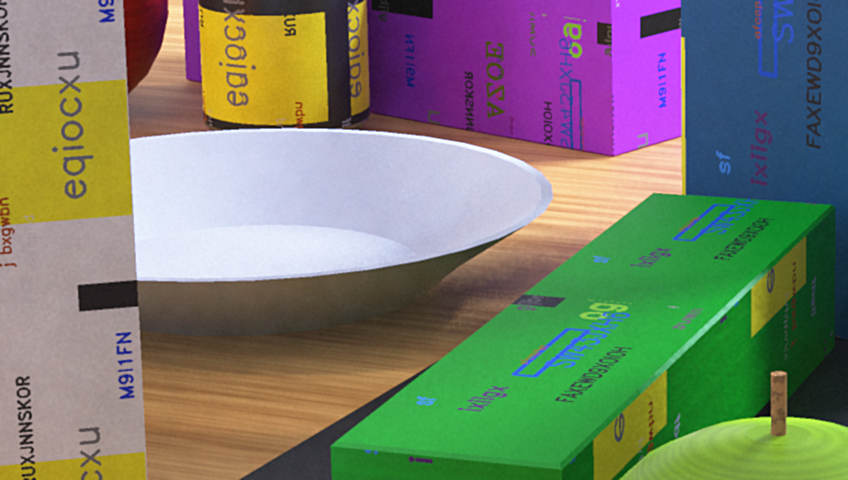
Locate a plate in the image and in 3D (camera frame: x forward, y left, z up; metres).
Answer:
[311, 224], at (0.899, 0.031, 0.004)

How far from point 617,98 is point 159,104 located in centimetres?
17.5

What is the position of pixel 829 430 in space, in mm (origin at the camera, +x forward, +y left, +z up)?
(524, -66, -31)

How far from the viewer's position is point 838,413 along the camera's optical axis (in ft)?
2.418

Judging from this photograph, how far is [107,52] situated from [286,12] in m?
0.459

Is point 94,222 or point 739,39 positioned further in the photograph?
point 739,39

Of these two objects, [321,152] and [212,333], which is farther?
[321,152]

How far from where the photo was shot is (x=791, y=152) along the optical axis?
792 mm

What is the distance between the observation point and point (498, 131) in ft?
3.329

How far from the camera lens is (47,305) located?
0.547m

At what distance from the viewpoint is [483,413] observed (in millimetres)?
625

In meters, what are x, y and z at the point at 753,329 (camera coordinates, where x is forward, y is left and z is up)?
(0.713, -0.073, -0.020)

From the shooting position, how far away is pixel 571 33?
3.233 feet

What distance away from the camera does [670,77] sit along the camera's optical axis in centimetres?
99.9

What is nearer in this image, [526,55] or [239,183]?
[239,183]

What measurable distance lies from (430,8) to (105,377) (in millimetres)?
485

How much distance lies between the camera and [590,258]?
0.733 m

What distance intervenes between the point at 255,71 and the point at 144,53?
5.4 centimetres
